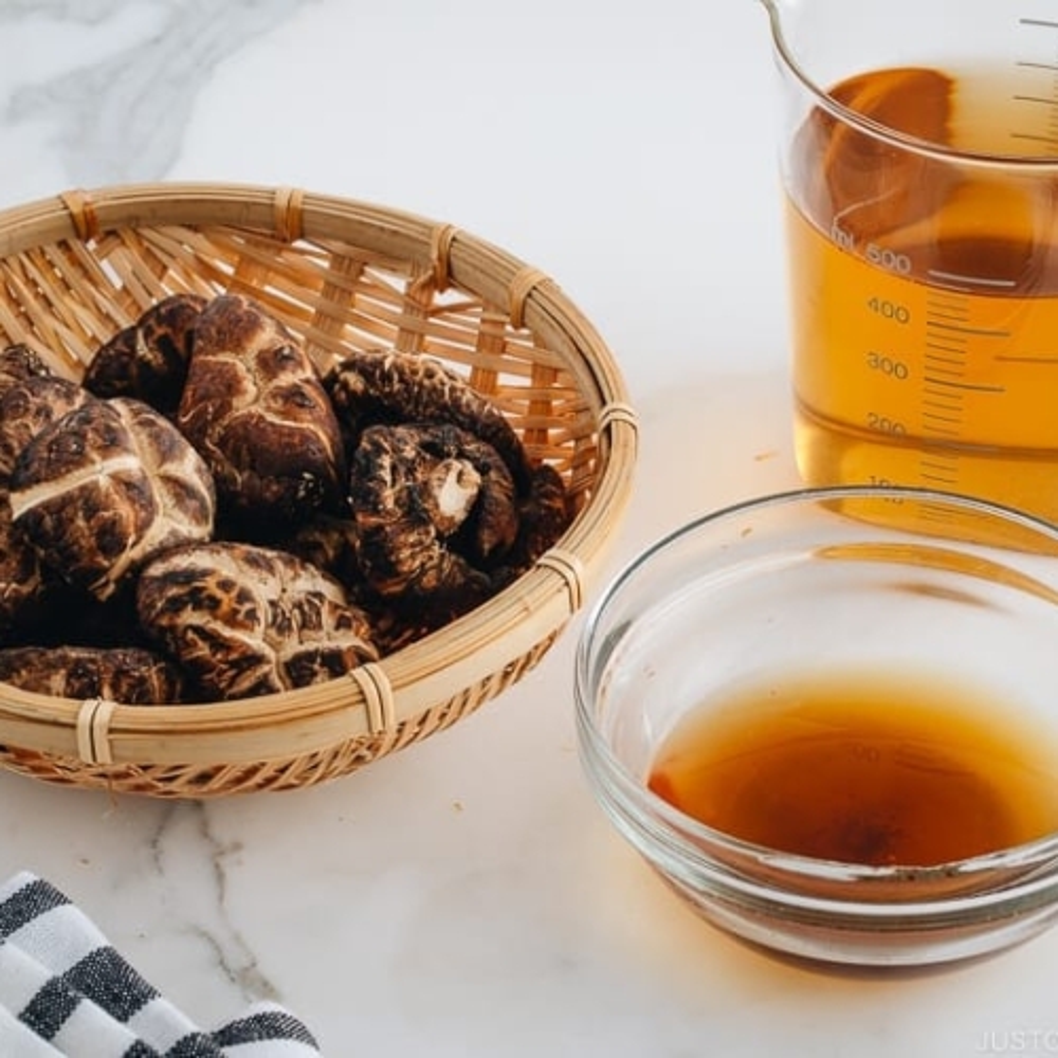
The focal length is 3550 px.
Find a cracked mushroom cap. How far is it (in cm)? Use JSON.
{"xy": [250, 618], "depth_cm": 65.5}
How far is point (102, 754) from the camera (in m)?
0.630
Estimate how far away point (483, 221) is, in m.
0.832
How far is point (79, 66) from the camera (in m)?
0.902
